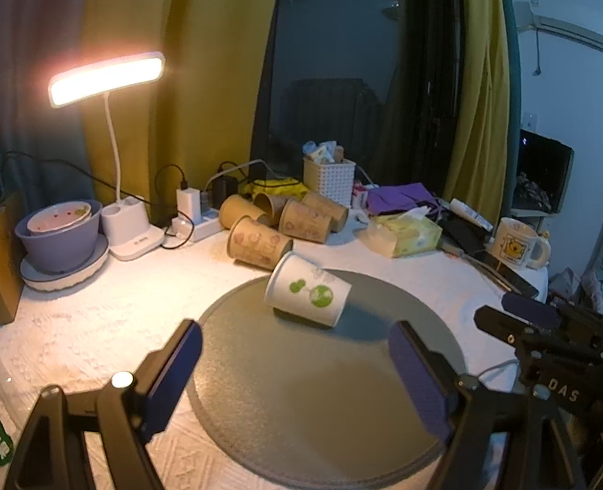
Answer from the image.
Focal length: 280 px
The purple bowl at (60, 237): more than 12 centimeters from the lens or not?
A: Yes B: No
A

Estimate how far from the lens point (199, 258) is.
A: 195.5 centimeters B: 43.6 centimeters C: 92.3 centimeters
B

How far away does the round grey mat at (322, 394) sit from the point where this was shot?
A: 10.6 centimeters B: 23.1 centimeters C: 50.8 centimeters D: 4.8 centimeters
B

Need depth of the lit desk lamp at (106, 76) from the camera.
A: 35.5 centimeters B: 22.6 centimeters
B

